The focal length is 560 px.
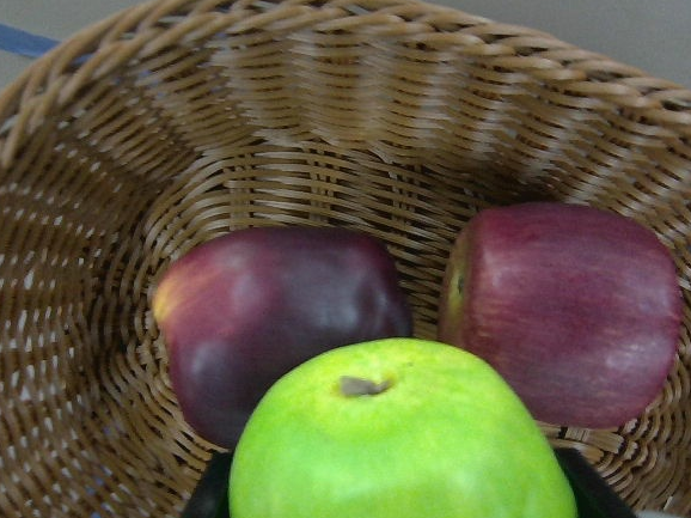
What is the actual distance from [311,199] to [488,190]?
7.4 cm

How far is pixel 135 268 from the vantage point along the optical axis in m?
0.226

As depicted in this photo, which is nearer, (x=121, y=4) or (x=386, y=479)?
(x=386, y=479)

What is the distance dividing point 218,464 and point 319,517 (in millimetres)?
38

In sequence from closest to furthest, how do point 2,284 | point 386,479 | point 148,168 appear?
point 386,479 → point 2,284 → point 148,168

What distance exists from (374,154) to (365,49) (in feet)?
0.180

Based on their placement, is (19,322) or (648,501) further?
(648,501)

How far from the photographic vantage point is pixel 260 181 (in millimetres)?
226

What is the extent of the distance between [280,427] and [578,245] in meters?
0.104

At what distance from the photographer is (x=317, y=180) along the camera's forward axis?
0.228 metres

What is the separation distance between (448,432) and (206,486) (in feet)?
0.189

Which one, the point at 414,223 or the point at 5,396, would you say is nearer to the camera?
the point at 5,396

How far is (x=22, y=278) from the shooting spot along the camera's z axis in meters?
0.193

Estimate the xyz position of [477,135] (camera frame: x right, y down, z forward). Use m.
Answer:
(0.050, -0.046, 0.209)

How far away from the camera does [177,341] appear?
0.561 ft

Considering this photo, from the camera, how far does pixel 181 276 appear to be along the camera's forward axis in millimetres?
178

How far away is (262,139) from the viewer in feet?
0.733

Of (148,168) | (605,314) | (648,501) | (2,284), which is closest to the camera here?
(605,314)

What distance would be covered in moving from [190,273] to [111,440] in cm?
9.7

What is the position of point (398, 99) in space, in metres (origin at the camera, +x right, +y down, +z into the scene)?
(0.019, -0.057, 0.200)

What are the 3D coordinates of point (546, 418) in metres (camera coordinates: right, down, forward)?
(0.066, 0.052, 0.180)

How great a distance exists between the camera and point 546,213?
0.178m

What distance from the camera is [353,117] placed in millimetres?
212
